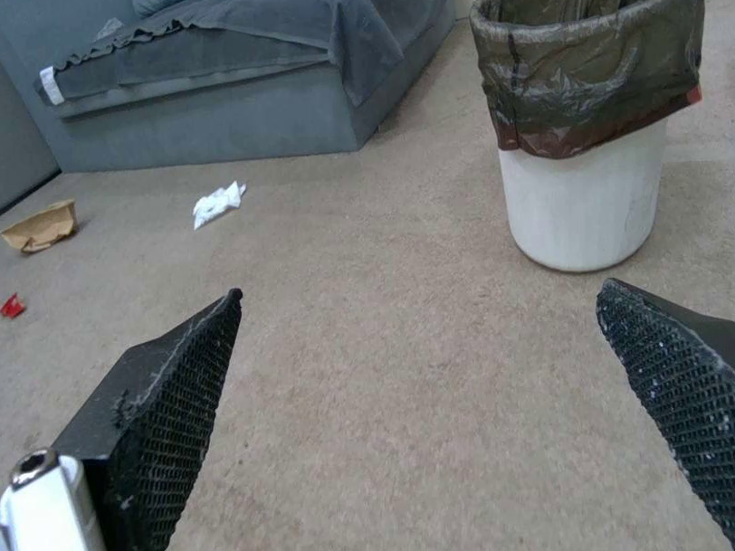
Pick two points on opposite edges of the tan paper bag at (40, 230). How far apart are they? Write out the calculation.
Actual span: about 18.8 cm
Edge pixels: (10, 246), (74, 214)
Span in the image = sqrt((74 - 10)^2 + (246 - 214)^2) = 72 px
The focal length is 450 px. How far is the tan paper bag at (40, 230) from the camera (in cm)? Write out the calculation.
Distance = focal length * actual span / span in the image = 450 * 18.8 / 72 = 117.5 cm
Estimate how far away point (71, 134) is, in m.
1.54
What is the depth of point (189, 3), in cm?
139.3
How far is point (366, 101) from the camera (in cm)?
107.6
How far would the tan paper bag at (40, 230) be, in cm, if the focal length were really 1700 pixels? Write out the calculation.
Distance = focal length * actual span / span in the image = 1700 * 18.8 / 72 = 443.9 cm
